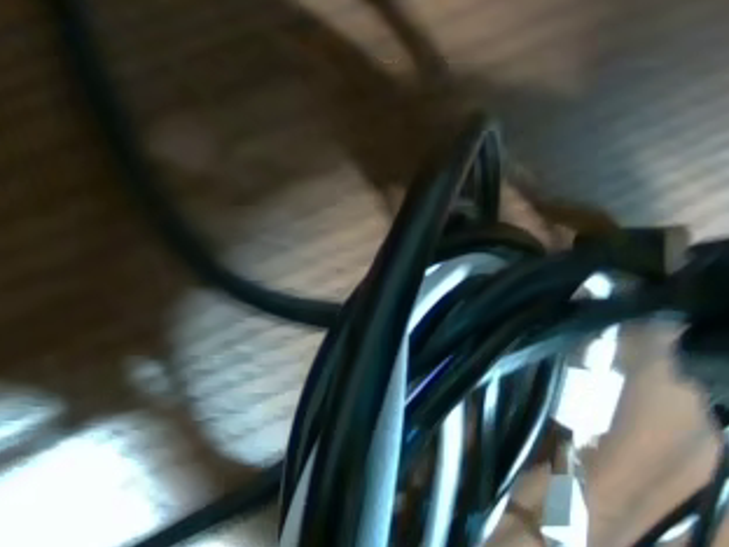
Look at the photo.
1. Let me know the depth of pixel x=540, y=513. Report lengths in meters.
0.171 m.
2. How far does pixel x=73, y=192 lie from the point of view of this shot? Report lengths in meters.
0.098 m.
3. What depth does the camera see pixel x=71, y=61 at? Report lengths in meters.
0.094 m.
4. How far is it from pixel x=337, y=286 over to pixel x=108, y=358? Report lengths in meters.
0.038 m.
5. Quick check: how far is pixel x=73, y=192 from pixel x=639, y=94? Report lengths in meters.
0.104 m.
